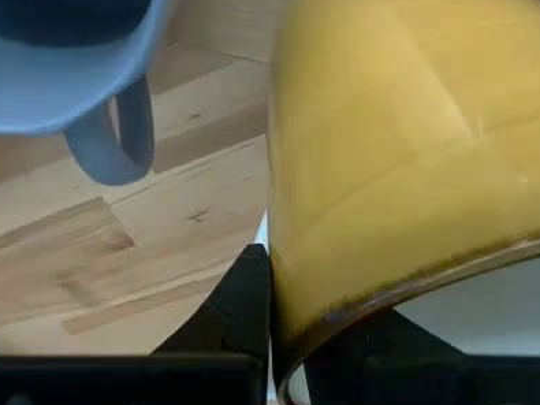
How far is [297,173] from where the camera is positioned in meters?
0.09

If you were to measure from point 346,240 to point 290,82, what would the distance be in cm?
5.1

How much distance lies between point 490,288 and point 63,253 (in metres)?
0.28

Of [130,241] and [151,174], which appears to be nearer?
[151,174]

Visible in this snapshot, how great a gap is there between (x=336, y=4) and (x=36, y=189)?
0.24m

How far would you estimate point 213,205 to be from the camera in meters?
0.28

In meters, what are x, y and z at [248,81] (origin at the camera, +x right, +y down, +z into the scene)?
(-0.012, -0.066, 0.238)

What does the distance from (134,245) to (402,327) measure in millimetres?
258

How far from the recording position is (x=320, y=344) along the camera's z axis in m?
0.07

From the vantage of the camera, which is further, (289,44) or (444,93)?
(289,44)

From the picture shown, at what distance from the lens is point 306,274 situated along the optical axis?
2.96 inches

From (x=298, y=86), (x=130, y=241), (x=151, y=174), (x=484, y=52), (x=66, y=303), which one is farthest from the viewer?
(x=66, y=303)

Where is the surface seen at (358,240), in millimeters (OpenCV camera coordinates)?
(14, 6, 69)

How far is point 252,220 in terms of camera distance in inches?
11.39

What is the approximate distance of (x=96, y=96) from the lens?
97mm

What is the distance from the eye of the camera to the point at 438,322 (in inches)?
4.59

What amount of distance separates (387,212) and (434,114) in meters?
0.02

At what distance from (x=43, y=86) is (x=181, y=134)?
0.472 feet

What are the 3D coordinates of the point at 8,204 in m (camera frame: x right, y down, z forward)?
(-0.171, 0.001, 0.279)

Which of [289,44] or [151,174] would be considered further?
[151,174]

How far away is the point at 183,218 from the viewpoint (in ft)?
0.94

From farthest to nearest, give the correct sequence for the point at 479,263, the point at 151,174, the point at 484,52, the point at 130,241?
the point at 130,241 → the point at 151,174 → the point at 484,52 → the point at 479,263

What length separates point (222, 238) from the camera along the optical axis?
29.7 cm
